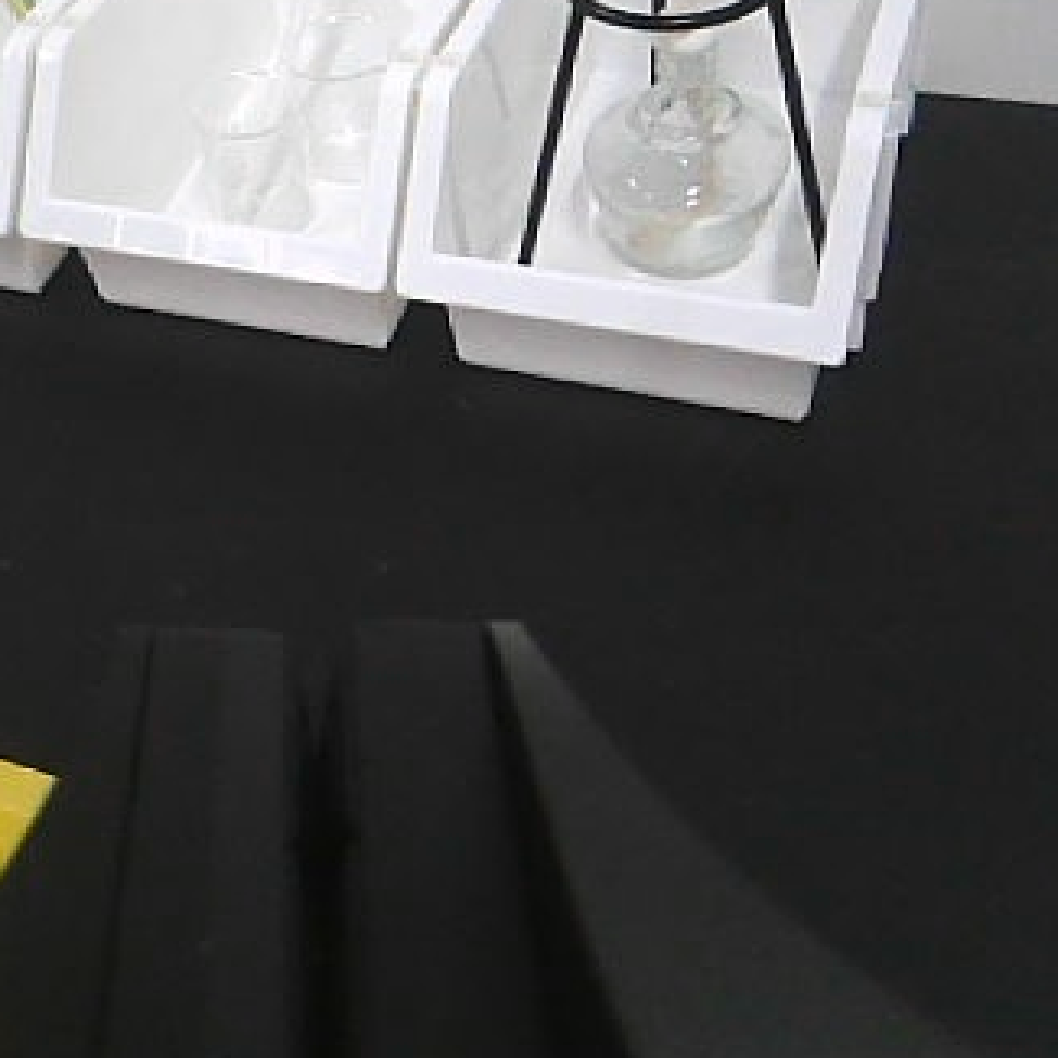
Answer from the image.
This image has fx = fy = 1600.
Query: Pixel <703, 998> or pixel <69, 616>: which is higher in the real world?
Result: pixel <703, 998>
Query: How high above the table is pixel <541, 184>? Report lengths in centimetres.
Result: 5.9
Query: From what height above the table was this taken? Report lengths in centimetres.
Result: 43.8
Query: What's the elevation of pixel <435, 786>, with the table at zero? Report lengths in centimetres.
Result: 35.3
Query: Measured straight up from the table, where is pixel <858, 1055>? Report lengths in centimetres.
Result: 36.7
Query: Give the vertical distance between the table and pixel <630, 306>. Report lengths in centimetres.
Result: 6.4
